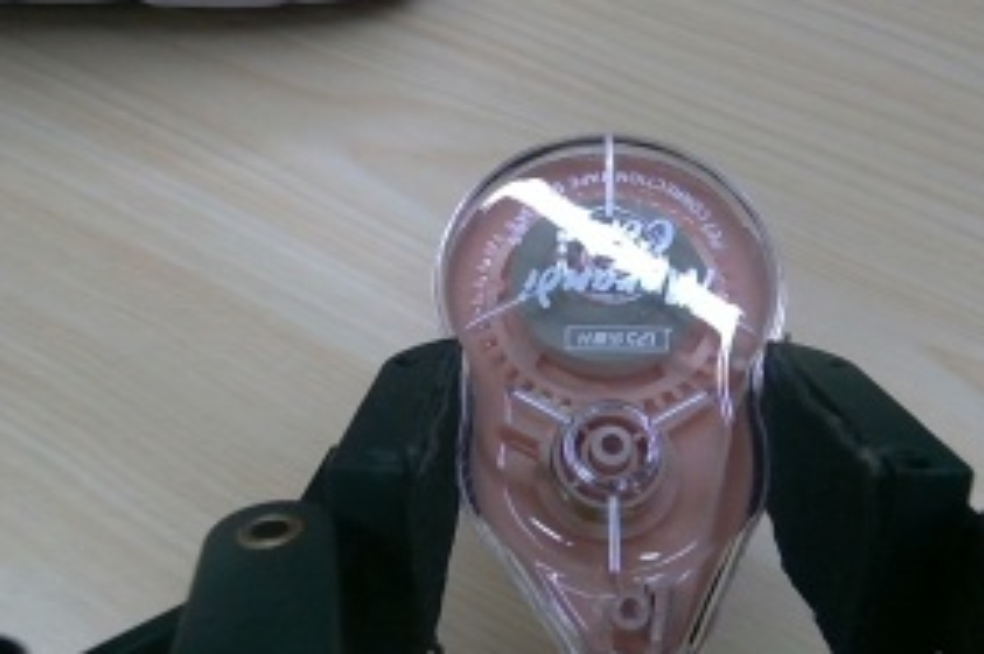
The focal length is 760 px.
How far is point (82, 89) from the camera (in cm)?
21.2
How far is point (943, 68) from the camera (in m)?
0.239
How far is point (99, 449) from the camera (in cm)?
16.0
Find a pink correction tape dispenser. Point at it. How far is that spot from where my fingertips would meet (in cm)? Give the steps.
Where the fingertips would meet: pixel (604, 407), depth ≈ 11.2 cm
Pink correction tape dispenser: pixel (611, 302), depth ≈ 9.0 cm
Forward = object depth - fingertip depth = 9.0 - 11.2 = -2.2 cm
Right of the fingertips ≈ -0.1 cm
Down from the fingertips ≈ -1.4 cm
Distance = sqrt(forward^2 + right^2 + down^2) = sqrt((-2.2)^2 + (-0.1)^2 + (-1.4)^2) = 2.6 cm
